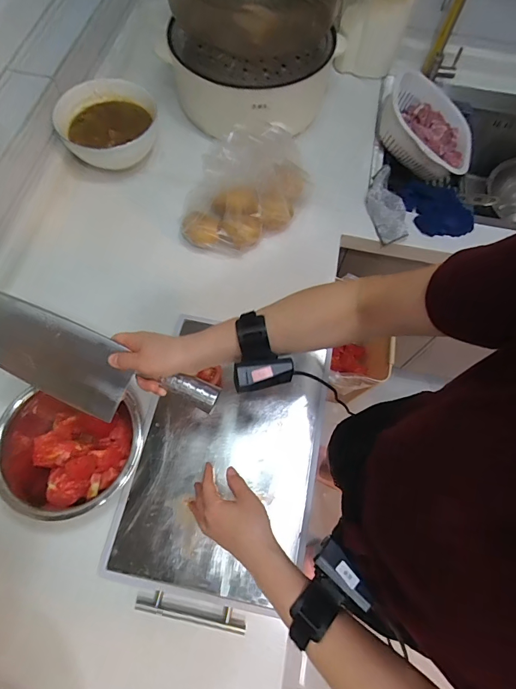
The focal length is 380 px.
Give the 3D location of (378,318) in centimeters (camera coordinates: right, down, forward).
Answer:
(12.8, -2.7, 40.4)

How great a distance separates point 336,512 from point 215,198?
1054 mm

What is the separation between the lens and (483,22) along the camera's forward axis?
759mm

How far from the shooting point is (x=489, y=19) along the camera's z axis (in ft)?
2.47

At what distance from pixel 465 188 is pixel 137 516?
3.392 ft

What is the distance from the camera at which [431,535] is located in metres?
0.41

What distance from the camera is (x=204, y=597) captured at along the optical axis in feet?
1.65

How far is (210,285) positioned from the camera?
858mm

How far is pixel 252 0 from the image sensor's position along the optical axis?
2.508 feet

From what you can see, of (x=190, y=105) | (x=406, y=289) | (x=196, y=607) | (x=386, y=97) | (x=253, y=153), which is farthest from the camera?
(x=386, y=97)

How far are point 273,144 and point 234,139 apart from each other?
0.06m

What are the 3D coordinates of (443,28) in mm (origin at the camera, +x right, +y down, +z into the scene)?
(374, -637, 770)

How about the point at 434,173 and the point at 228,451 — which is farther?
the point at 434,173

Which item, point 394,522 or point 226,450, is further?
point 226,450

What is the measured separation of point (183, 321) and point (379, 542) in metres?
0.44

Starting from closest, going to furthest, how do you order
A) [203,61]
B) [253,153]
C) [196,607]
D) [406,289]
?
1. [406,289]
2. [196,607]
3. [253,153]
4. [203,61]

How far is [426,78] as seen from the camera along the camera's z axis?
0.82 metres

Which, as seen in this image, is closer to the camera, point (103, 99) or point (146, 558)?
point (146, 558)

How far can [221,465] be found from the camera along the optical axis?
1.881ft

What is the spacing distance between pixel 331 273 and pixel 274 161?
273 millimetres

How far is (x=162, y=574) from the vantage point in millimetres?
509

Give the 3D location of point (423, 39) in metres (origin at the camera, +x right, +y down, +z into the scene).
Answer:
(0.360, -0.665, 0.832)

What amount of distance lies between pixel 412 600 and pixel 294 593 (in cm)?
12.3
